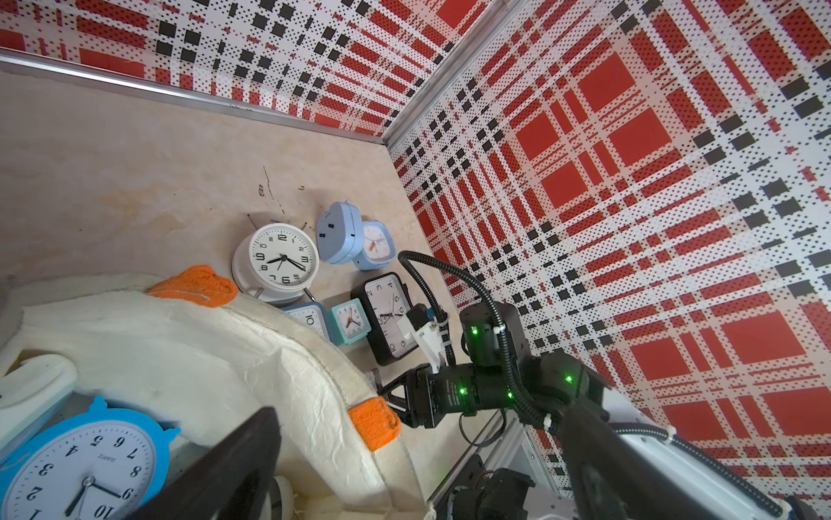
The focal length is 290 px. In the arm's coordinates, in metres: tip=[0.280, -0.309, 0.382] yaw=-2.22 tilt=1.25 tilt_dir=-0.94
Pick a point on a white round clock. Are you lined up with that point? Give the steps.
White round clock: at (278, 263)
Going straight down, the gripper lands at: (200, 480)
Error right in the picture ≈ -0.006 m (as if seen from straight overhead; perspective puts the point's pixel right of the landing spot)
Error up in the picture ≈ 0.243 m
Picture right, in the arm's axes = (cos(yaw), sin(yaw)) = (cos(-2.22), sin(-2.22)) = (-0.605, -0.797)
Picture up, in the arm's axes = (-sin(yaw), cos(yaw)) = (0.797, -0.605)
Move = error right · picture right + error up · picture up = -0.006 · (-0.605, -0.797) + 0.243 · (0.797, -0.605) = (0.197, -0.142) m
Goal = tip + move = (0.280, -0.309) + (0.197, -0.142) = (0.477, -0.451) m
Length of the move = √(0.197² + (-0.142)²) = 0.243 m
Lined up (within 0.02 m)? 0.243 ≥ 0.02, so no
